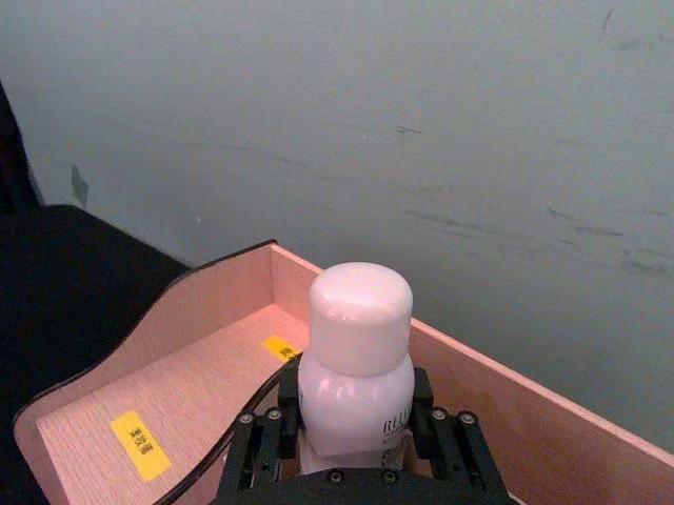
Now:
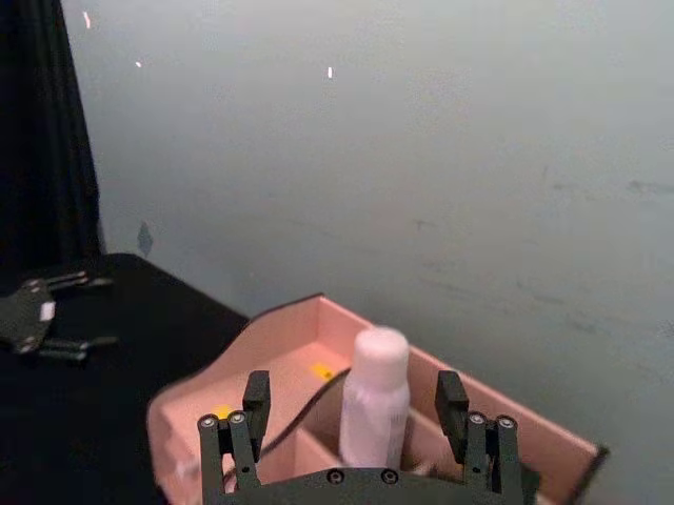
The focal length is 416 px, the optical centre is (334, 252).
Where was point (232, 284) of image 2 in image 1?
[179, 233]
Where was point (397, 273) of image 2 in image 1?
[375, 205]
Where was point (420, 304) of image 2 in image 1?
[408, 246]
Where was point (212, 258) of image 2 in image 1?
[152, 202]
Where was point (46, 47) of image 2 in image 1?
out of view
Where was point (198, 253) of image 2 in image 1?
[137, 197]
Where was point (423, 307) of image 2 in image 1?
[413, 250]
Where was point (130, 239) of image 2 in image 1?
[63, 187]
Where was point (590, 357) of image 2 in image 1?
[656, 311]
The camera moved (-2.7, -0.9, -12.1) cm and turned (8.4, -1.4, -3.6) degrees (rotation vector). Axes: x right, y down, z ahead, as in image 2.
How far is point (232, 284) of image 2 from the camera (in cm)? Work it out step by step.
Same point in image 1: (179, 233)
Lens distortion: small
With the camera's turn undone = (179, 233) rotated by (-8.4, 1.4, 3.6) degrees = (190, 285)
Parallax in x = 190 - 232 = -42 px
Pixels from centre = 190 - 334 = -144 px
Depth = (focal length * move right - pixels from centre * move ahead) / parallax = (416 * (-2.7) - (-144) * (-12.1)) / (-42) = (-1123.2 - 1742.4) / (-42) = -2865.6 / (-42) = 68.2 cm
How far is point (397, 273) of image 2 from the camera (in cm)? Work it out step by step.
Same point in image 1: (375, 205)
Lens distortion: small
With the camera's turn undone = (375, 205) rotated by (-8.4, 1.4, 3.6) degrees = (386, 269)
Parallax in x = 386 - 397 = -11 px
Pixels from centre = 386 - 334 = 52 px
Depth = (focal length * move right - pixels from centre * move ahead) / parallax = (416 * (-2.7) - 52 * (-12.1)) / (-11) = (-1123.2 - (-629.2)) / (-11) = -494 / (-11) = 44.9 cm
